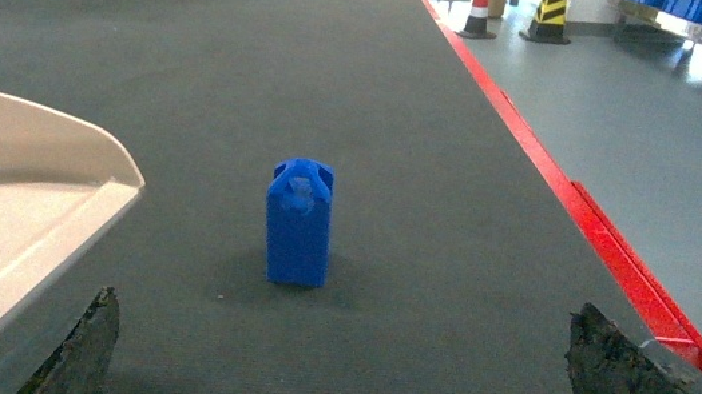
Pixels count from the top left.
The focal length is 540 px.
Q1. Suppose you drive the end effector forward by 8 cm. Would you still come up short of the red strip at column 673, row 327? Answer yes or no.
A1. yes

Q2. Operator question: is the red strip at column 673, row 327 on the right of the gripper? Answer yes or no.
A2. yes

